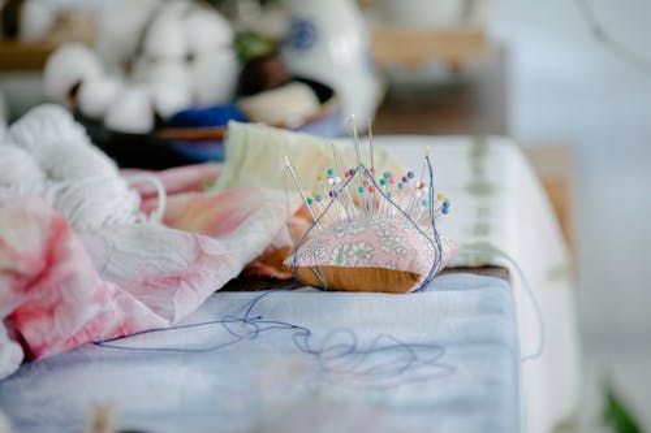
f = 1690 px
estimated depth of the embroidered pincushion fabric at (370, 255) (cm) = 92.7
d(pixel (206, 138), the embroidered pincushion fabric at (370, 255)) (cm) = 32.9
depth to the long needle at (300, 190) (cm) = 96.8
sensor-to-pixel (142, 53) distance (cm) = 135.3
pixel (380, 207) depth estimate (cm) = 96.9
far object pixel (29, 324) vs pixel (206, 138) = pixel (206, 138)
